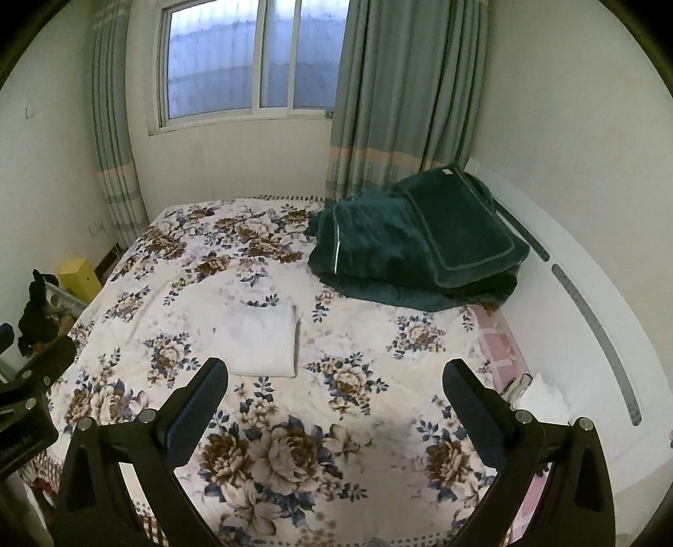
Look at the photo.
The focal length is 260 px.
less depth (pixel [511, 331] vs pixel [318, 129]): pixel [511, 331]
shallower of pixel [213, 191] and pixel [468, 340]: pixel [468, 340]
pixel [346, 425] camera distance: 64.4 centimetres
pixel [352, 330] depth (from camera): 90.6 centimetres
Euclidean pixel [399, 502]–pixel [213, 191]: 202.4 centimetres
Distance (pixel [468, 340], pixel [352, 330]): 46.9 centimetres
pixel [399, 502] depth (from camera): 48.5 centimetres
